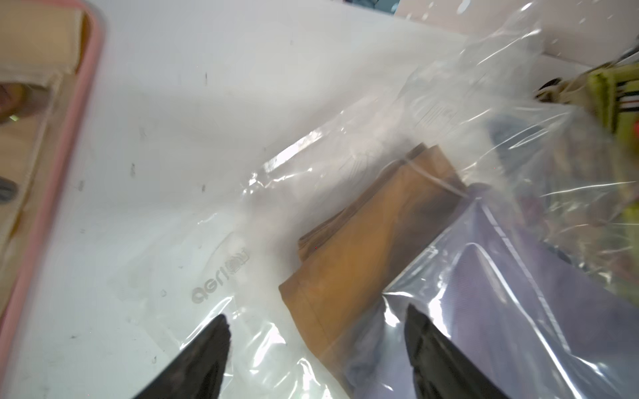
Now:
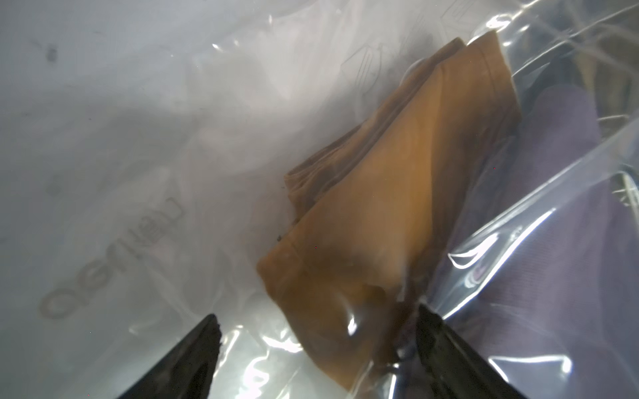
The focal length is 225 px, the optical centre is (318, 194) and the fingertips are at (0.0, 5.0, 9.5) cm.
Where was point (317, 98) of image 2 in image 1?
[323, 192]
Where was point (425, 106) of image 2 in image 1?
[384, 198]
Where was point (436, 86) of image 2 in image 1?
[396, 182]
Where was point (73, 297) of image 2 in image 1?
[202, 294]
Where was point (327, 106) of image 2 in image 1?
[329, 195]
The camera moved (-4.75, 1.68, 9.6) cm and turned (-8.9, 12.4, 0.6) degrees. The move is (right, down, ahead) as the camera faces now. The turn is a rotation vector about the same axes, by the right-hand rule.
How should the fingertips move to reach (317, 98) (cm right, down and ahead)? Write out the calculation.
In image 1: (323, 192)
Lens distortion: small, but non-square pixels can throw off triangulation
Depth by eye ≈ 14.4 cm
Right of the camera ≈ 0.0 cm
Down from the camera ≈ -5.8 cm
Offset = (right, down, depth) − fingertips = (0.0, -5.8, 14.4) − (0.0, 5.0, 9.5) = (0.0, -10.8, 4.9) cm
If I closed now, would that point be between the fingertips? no
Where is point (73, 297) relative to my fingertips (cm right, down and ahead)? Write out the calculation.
In image 1: (202, 294)
Lens distortion: small
Without the rotation = (202, 294) rotated by (8.9, -12.4, -0.6) degrees = (142, 267)
Parallax in x = 142 − 73 = 69 px
Pixels from centre = 142 − 318 = -176 px
Depth = (focal length × move right − pixels from centre × move ahead) / parallax = (225 × (-4.75) − (-176) × 9.6) / 69 = (-1068.75 − (-1689.6)) / 69 = 620.85 / 69 = 9.0 cm
Right of the camera ≈ -9.8 cm
Down from the camera ≈ 3.9 cm
Offset = (right, down, depth) − fingertips = (-9.8, 3.9, 9.0) − (0.0, 5.0, 9.5) = (-9.8, -1.1, -0.5) cm
If I closed now, would that point be between the fingertips? no
